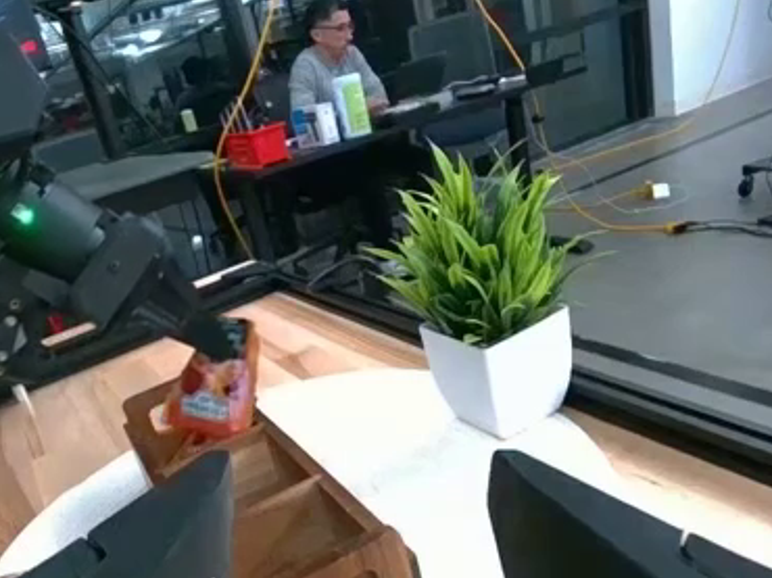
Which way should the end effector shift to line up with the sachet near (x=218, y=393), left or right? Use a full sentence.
In the photo, the sachet near (x=218, y=393) is found to the left of the gripper.

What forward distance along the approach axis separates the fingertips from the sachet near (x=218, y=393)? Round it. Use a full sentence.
The approach-axis offset between the TCP and the sachet near (x=218, y=393) is 28 centimetres.

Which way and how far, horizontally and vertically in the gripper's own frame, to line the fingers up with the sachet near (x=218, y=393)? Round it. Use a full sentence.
Move the gripper 7 centimetres to the left and 11 centimetres down.

